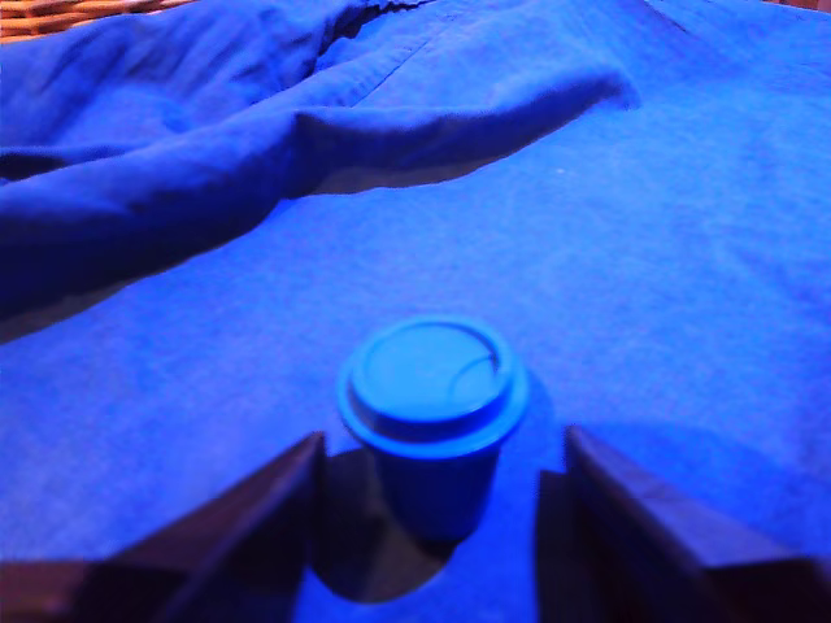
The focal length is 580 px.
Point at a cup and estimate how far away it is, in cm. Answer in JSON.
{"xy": [434, 390], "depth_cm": 10.5}
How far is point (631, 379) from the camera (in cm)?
16.0
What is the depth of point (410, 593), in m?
0.12
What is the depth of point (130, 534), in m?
0.12
